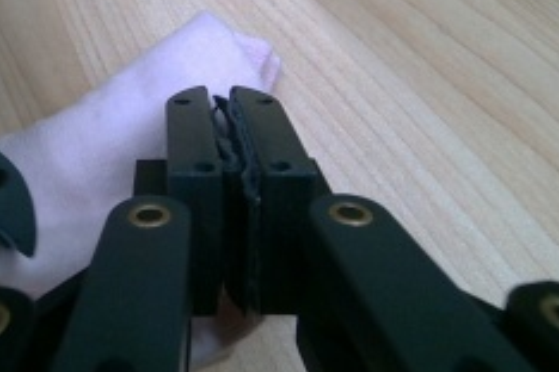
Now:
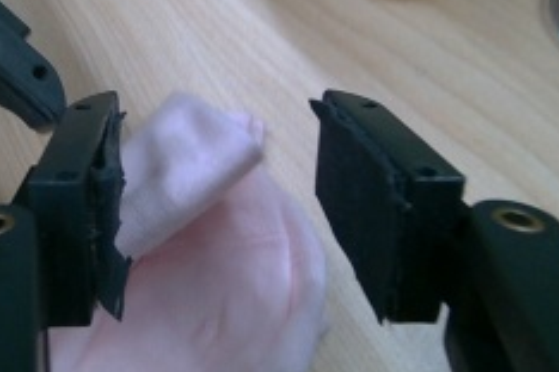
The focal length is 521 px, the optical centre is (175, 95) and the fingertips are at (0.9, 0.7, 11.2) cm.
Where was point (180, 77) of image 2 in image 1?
[171, 16]
